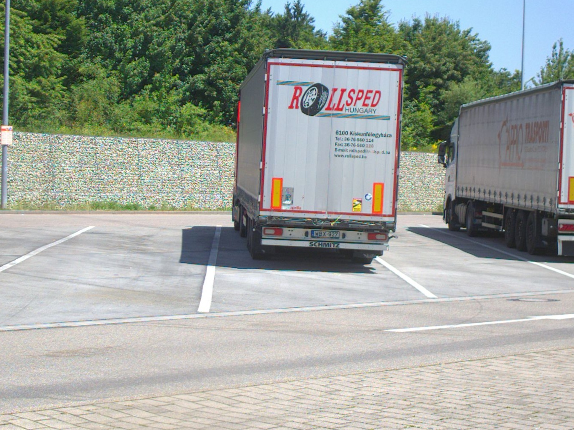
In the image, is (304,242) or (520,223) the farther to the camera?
(520,223)

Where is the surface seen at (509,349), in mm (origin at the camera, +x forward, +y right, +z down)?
(14521, 2195, 1324)

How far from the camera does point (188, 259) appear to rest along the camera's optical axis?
28.5 meters

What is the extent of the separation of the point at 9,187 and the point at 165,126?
888cm

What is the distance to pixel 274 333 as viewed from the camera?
1593 centimetres

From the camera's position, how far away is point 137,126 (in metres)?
56.0

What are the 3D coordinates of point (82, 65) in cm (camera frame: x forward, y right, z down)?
(5522, -778, -563)

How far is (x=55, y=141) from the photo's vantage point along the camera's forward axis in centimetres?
5003

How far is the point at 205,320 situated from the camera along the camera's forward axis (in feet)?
58.4

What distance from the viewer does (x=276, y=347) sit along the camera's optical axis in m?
14.5

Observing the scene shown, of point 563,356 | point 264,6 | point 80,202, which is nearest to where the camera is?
point 563,356

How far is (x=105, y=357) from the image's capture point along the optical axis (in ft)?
43.9

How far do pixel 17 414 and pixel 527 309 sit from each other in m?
12.0

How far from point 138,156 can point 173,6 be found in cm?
941

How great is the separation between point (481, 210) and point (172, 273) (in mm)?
20313

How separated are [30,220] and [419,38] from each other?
3669 cm

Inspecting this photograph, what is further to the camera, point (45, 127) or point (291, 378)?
point (45, 127)

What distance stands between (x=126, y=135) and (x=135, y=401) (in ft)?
146

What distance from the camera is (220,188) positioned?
5537 cm

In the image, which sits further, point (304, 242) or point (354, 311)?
point (304, 242)

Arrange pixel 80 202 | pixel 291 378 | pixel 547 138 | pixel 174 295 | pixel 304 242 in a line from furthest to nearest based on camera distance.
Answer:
pixel 80 202
pixel 547 138
pixel 304 242
pixel 174 295
pixel 291 378

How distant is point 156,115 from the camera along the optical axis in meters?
56.4

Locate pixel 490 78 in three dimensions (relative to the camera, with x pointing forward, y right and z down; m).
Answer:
(73.12, 10.11, -6.76)
